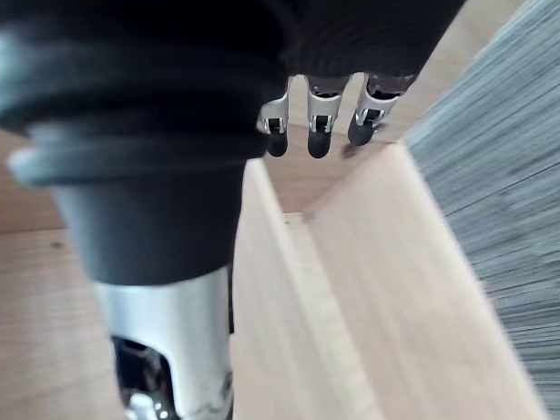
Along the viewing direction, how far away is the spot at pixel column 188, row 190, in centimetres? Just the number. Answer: 5.8
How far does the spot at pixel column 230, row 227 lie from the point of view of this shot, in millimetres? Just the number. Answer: 70
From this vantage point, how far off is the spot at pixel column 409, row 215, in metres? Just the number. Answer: 0.605
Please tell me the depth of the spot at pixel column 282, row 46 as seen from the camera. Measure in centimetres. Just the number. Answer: 6.6
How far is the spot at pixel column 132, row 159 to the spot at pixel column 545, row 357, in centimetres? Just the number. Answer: 73.0
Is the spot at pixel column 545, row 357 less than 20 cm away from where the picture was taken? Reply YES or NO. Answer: NO
